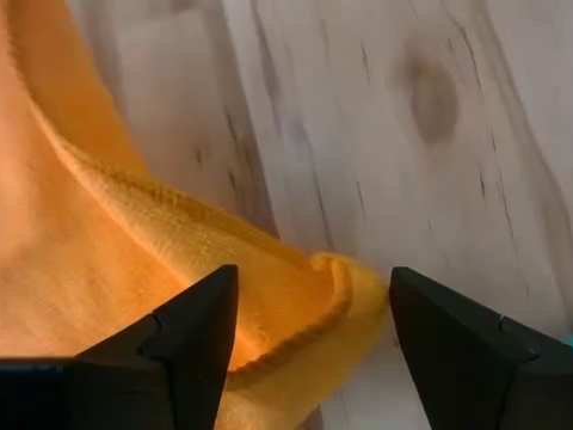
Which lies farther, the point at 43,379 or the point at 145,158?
the point at 145,158

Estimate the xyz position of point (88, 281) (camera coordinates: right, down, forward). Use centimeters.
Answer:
(-7.0, 2.3, 13.5)

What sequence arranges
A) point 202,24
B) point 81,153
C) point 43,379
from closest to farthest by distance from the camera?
point 43,379
point 81,153
point 202,24

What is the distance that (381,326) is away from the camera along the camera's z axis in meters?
0.129

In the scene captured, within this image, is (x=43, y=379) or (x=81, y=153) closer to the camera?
(x=43, y=379)

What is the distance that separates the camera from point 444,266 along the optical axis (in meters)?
0.130

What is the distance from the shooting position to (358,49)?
14.1 cm

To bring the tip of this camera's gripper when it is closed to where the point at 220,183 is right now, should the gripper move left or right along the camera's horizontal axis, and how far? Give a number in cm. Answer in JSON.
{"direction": "left", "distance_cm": 3.4}

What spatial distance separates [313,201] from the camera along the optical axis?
5.32 inches

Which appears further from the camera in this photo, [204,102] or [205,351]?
[204,102]

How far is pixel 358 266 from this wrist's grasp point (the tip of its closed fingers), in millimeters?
21

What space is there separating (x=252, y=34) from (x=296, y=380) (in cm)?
12.0

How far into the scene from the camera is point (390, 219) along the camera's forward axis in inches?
5.23

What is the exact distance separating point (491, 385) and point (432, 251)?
0.236ft

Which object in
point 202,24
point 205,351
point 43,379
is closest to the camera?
point 43,379

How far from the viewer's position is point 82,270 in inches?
5.35

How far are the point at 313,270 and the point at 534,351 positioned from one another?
71mm

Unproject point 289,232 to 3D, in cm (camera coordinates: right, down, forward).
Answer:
(0.1, 0.6, 13.4)

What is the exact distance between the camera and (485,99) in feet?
0.448

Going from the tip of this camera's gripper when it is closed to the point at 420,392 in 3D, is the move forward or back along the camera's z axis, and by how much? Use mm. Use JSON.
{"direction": "back", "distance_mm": 23}

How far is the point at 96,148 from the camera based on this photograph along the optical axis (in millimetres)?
132

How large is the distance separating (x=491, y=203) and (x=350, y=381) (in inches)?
3.03

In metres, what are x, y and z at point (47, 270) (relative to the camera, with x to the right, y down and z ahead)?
(-0.085, 0.020, 0.137)

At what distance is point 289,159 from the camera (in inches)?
5.41

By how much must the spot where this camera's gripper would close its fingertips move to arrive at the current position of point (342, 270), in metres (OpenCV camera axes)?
(0.007, -0.003, 0.011)

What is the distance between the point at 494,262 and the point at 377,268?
3.9 centimetres

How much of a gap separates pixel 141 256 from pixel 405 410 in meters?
0.102
